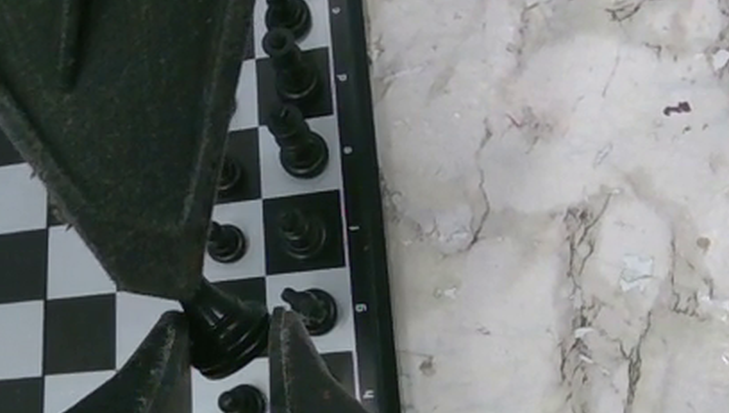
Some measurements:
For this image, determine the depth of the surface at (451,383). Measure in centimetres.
The depth is 29.3 cm.
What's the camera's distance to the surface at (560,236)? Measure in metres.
It's roughly 0.305 m from the lens.
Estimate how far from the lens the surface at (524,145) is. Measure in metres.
0.318 m.
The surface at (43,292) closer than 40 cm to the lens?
Yes
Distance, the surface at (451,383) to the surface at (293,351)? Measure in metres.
Best guess: 0.185 m.
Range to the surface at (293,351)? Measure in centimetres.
The depth is 11.9 cm.
